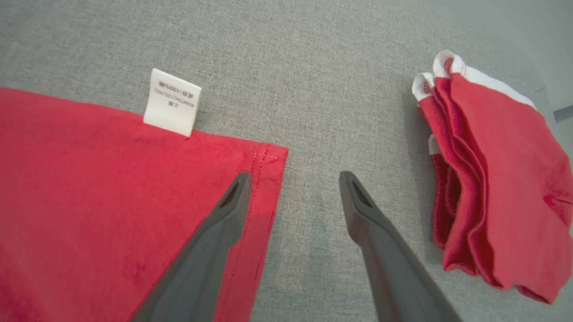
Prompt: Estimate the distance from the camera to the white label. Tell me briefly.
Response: About 12.1 cm from the camera.

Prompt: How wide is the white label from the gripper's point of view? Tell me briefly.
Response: Probably around 2.7 cm.

